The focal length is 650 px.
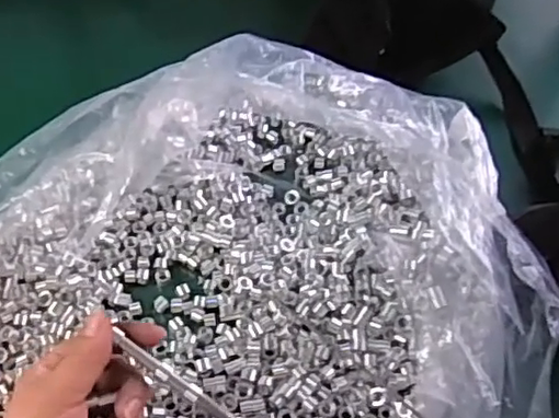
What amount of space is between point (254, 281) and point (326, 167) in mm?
141

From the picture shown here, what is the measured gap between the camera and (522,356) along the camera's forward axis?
0.458 meters

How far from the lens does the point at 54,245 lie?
50.6 cm

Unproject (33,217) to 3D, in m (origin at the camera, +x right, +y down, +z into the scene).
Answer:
(-0.199, 0.007, 0.512)

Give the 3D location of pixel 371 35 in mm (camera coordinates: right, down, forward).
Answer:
(85, -164, 642)

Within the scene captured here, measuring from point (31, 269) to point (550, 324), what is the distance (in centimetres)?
37.7

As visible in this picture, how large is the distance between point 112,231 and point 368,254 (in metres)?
0.208

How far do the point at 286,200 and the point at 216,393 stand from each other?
18.2 cm

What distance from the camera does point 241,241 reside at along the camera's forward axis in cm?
52.4

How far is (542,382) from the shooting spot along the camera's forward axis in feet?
1.445

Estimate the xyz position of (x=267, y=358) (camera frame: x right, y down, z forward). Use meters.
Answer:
(-0.009, 0.110, 0.470)

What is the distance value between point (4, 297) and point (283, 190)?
0.246 m

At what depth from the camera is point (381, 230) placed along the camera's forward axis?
0.522 metres

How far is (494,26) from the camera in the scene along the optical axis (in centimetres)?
62.4

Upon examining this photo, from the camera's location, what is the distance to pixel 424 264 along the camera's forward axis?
487 mm

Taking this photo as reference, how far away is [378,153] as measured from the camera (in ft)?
1.888

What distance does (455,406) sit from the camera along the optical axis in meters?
0.446

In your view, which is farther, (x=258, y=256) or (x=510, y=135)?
(x=510, y=135)

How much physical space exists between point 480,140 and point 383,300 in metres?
0.146
